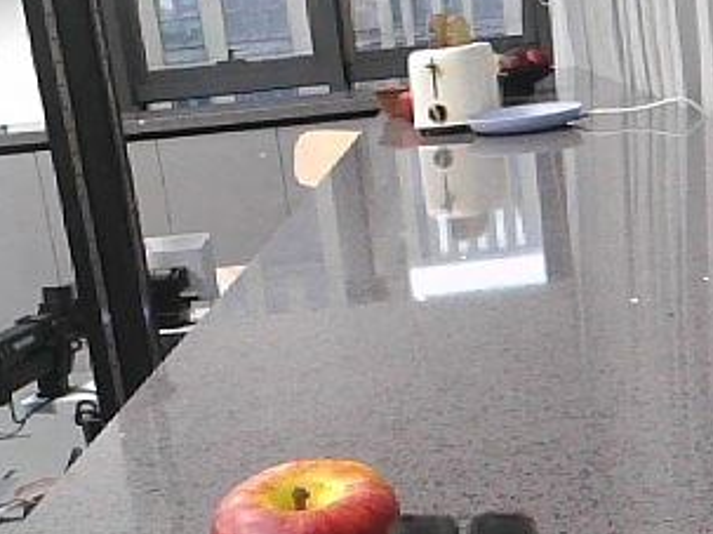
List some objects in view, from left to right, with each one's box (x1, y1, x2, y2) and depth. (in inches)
- white toaster: [407, 42, 501, 134]; 89.7 in
- blue plate: [468, 101, 584, 134]; 85.2 in

